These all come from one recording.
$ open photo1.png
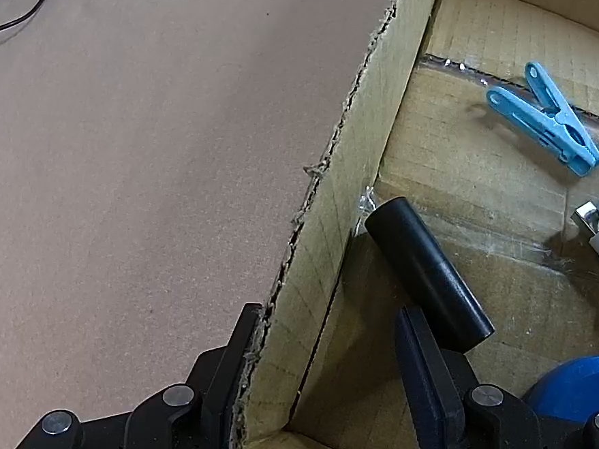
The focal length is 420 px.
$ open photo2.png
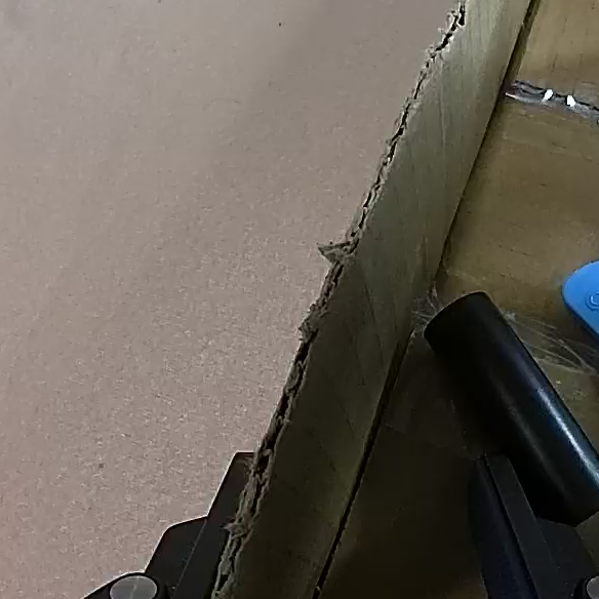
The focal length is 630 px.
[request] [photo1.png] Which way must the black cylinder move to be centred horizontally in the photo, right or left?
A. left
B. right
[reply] A.
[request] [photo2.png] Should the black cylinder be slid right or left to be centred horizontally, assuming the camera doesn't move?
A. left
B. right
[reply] A.
